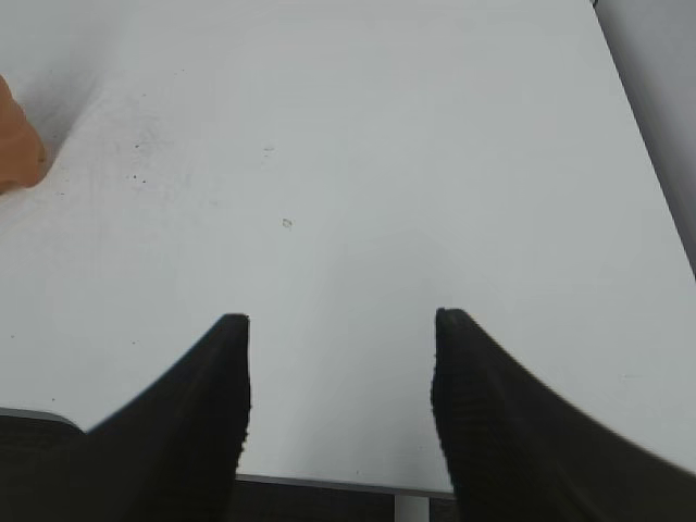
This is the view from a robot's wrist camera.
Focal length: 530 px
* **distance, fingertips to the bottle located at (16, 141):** 0.390 m
